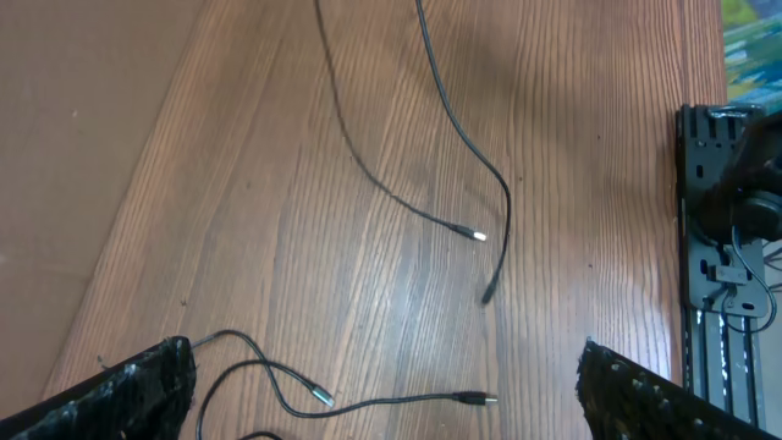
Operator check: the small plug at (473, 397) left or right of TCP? Right.
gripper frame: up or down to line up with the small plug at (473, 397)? Down.
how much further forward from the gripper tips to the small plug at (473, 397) 0.233 m.
